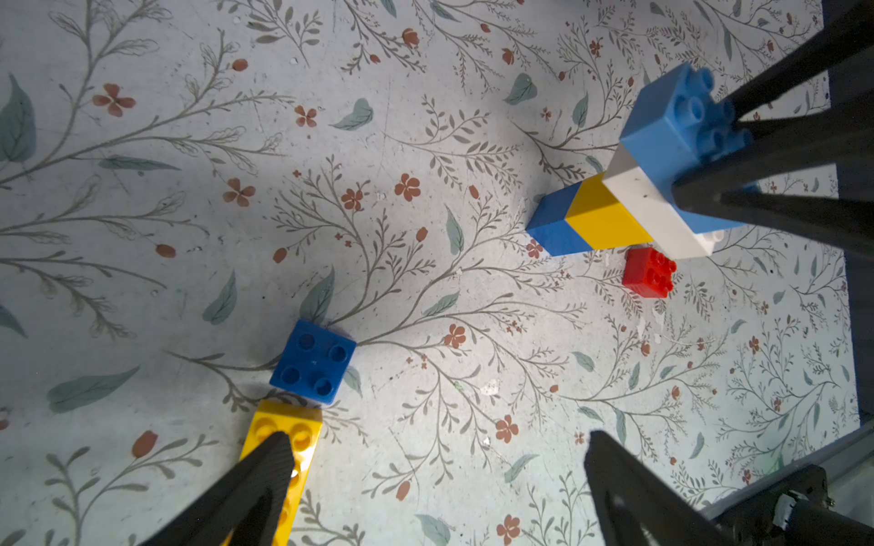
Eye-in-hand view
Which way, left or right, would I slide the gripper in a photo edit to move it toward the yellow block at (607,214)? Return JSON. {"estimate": "right"}
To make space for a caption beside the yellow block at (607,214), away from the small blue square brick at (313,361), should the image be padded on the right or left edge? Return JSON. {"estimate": "right"}
